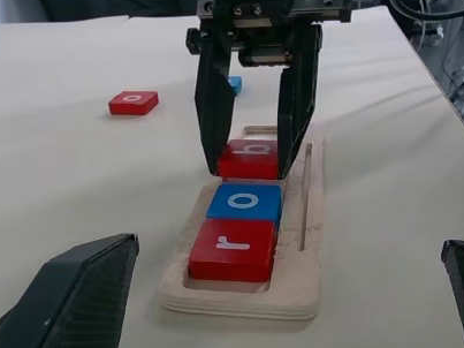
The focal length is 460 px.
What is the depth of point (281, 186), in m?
0.21
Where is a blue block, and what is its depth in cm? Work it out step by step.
Pixel: (244, 202)
Endpoints: (213, 199), (280, 204)
Span in the image = sqrt((280 - 213)^2 + (204 - 199)^2) = 67 px
Actual span: about 2.9 cm
Distance from the camera = focal length * actual span / span in the image = 460 * 2.9 / 67 = 19.9 cm
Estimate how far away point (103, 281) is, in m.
0.08
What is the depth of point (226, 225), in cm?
18.4
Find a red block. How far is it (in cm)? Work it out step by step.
Pixel: (232, 250)
Endpoints: (193, 249), (273, 251)
Span in the image = sqrt((273 - 193)^2 + (251 - 249)^2) = 80 px
Actual span: about 3.0 cm
Distance from the camera = focal length * actual span / span in the image = 460 * 3.0 / 80 = 17.2 cm
